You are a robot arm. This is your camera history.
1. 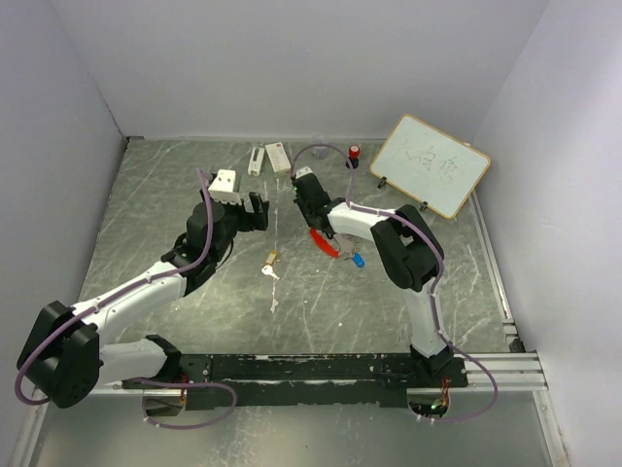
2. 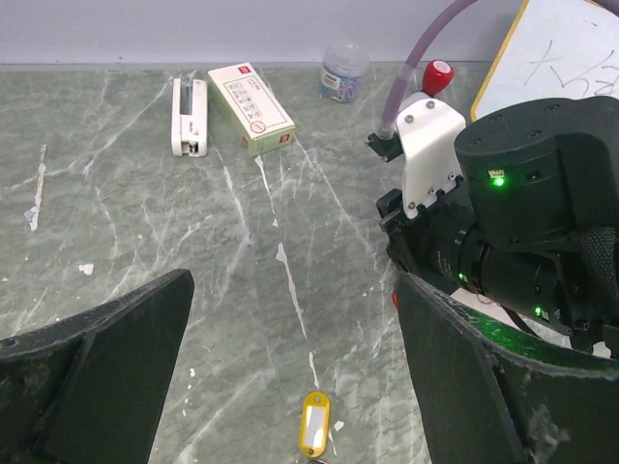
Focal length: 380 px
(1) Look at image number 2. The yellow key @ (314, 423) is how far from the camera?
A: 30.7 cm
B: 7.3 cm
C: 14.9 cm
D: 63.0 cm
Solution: A
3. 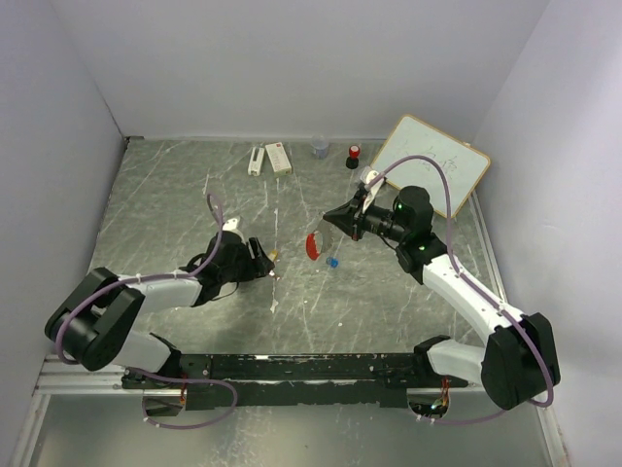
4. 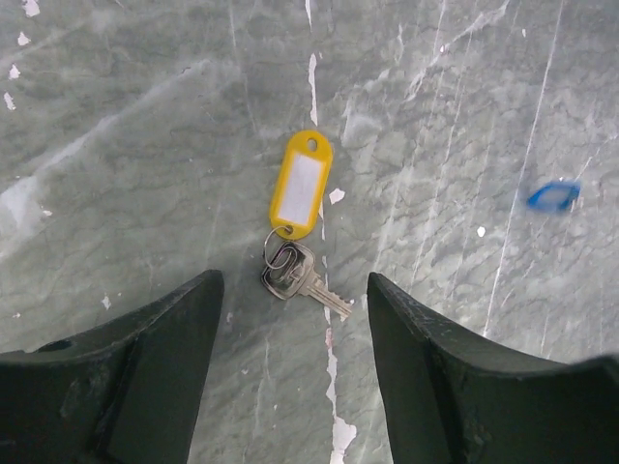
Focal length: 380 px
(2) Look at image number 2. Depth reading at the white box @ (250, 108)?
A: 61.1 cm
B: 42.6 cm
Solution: B
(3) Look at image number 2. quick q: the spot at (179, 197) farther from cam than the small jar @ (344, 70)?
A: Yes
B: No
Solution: B
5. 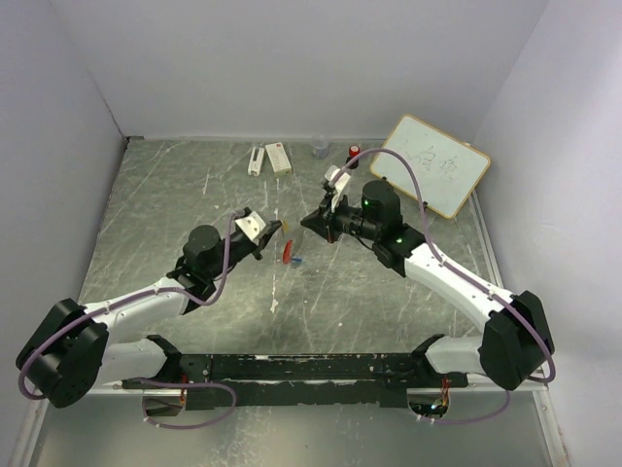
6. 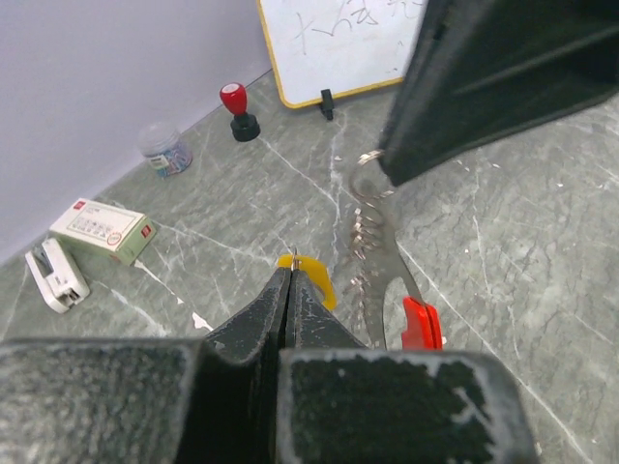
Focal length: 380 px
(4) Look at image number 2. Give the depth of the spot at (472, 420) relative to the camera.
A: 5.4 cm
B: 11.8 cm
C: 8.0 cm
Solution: C
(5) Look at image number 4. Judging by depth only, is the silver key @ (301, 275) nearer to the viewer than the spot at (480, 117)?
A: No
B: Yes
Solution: B
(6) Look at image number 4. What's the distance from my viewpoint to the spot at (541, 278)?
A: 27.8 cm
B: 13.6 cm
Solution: A
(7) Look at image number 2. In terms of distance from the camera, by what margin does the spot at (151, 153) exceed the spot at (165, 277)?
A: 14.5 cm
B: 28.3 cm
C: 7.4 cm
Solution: B
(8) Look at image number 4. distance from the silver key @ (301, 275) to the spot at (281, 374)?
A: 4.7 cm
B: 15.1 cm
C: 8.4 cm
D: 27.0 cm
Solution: A
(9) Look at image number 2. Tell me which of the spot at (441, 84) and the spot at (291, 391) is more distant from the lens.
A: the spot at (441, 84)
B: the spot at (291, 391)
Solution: A
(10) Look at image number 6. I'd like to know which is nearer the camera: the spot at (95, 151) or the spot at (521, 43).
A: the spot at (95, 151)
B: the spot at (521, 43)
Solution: B
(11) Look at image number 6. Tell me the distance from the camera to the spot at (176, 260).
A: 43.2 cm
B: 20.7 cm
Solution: A
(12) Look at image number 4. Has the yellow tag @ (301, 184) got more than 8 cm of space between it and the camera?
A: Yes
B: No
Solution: A
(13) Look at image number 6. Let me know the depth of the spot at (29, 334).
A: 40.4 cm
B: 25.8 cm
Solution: A
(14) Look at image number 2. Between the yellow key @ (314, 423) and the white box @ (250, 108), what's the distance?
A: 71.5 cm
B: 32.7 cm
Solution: B
